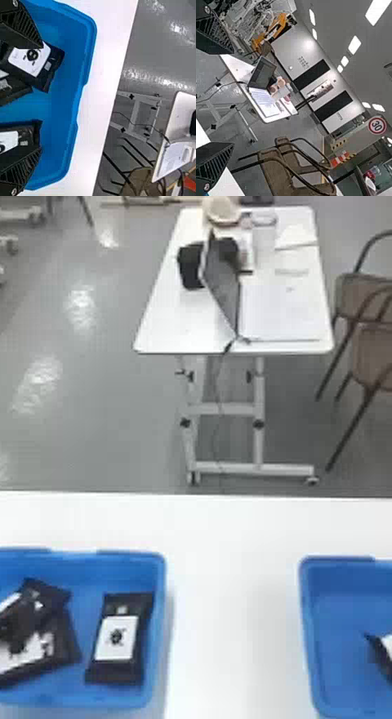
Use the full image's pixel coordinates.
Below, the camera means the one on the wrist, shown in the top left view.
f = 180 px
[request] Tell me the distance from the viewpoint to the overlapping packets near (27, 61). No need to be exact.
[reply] 0.3 m
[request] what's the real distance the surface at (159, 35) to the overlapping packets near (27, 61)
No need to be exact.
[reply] 2.1 m
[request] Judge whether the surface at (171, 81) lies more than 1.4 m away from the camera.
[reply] yes
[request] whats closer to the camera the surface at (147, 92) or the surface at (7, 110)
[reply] the surface at (7, 110)
